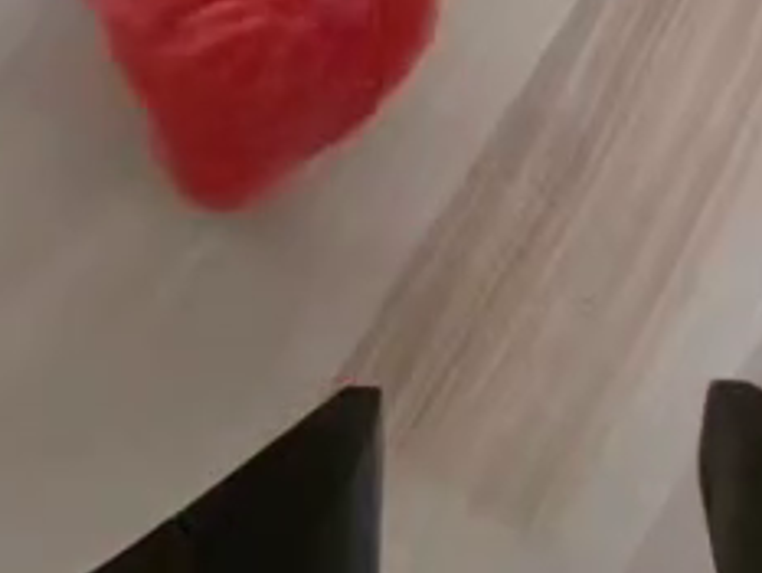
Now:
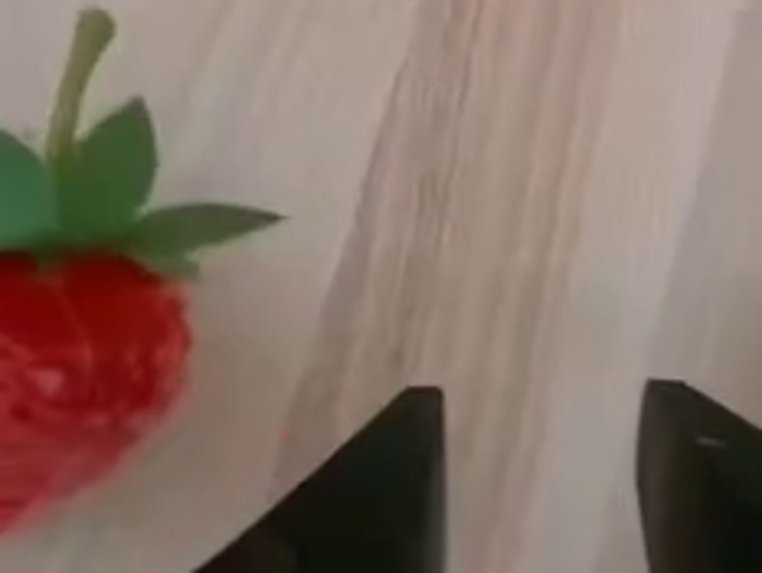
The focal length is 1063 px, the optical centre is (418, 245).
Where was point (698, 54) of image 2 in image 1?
out of view
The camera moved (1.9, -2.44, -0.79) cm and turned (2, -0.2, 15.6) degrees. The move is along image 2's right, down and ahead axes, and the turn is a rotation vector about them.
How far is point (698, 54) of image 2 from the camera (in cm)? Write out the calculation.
Same point in image 1: out of view, so can't triangulate
Depth ≈ 14.6 cm
